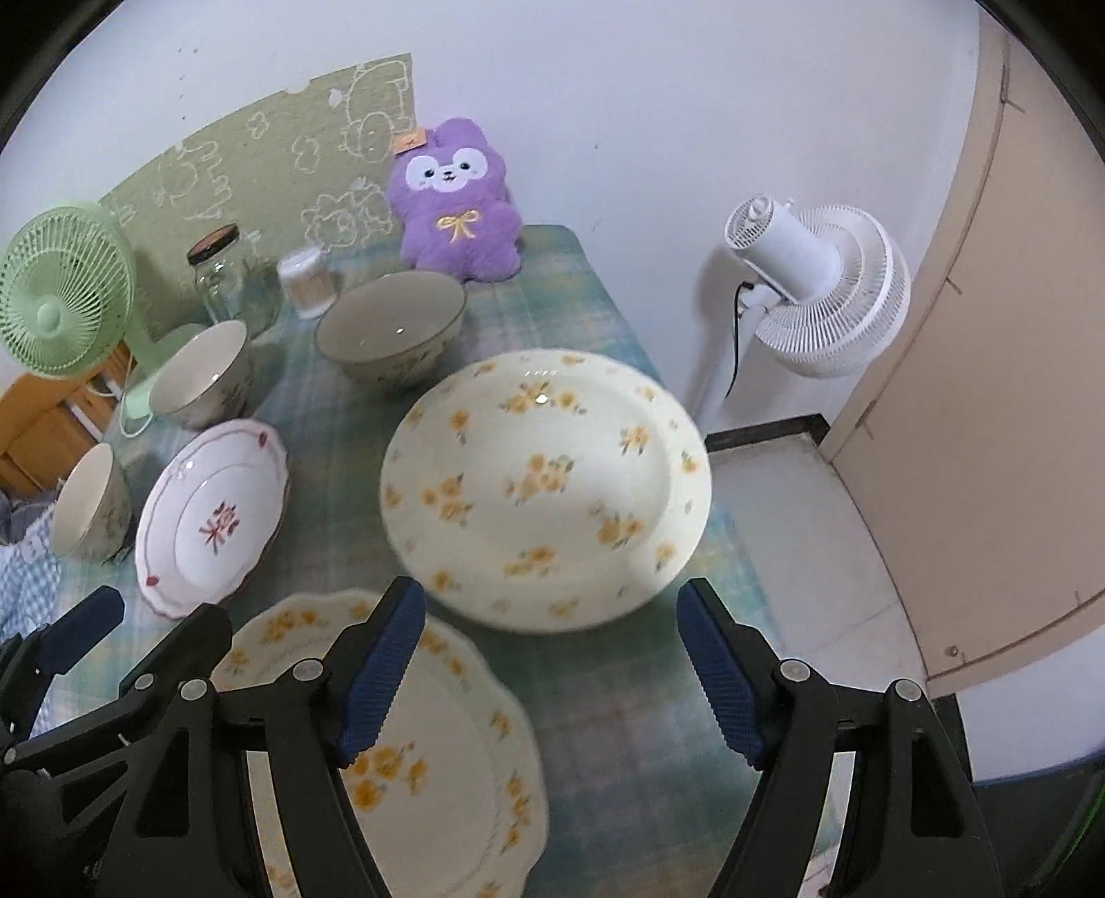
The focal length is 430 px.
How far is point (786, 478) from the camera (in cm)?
112.9
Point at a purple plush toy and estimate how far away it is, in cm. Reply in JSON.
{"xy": [447, 188], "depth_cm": 36.5}
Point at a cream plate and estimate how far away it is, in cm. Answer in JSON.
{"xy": [213, 512], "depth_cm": 27.1}
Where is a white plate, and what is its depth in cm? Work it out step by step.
Position in the image: (546, 481)
Edges: (380, 491), (710, 491)
Apparent span = 710 - 380 = 330 px
Real span ~ 20.2 cm
Distance from the camera = focal length * real span / apparent span = 430 * 20.2 / 330 = 26.3 cm
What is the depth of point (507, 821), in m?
0.15
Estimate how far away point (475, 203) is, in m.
0.38
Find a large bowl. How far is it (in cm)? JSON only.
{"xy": [389, 329], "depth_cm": 33.8}
